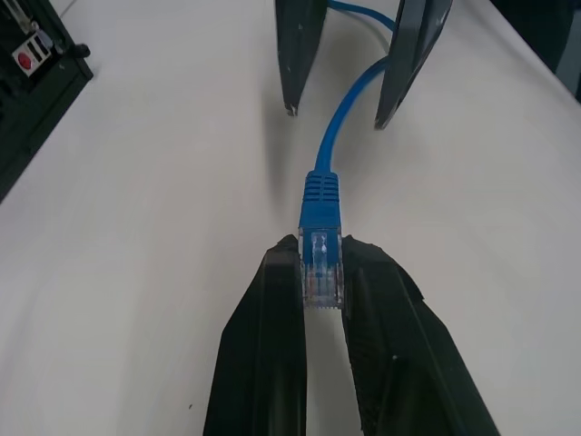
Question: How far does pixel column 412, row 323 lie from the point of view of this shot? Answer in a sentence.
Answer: The depth is 6.5 cm.

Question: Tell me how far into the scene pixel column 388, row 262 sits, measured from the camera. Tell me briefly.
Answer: 8.0 cm, roughly.

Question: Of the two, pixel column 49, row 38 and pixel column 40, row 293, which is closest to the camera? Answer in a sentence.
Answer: Pixel column 40, row 293 is in front.

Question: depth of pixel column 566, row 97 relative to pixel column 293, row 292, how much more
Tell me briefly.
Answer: Roughly 13.8 cm.

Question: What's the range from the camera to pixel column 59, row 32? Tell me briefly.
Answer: About 24.5 cm from the camera.

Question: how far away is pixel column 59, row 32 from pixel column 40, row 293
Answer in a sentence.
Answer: My estimate is 19.1 cm.

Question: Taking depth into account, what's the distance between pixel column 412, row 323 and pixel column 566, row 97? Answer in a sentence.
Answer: They're about 22.2 cm apart.

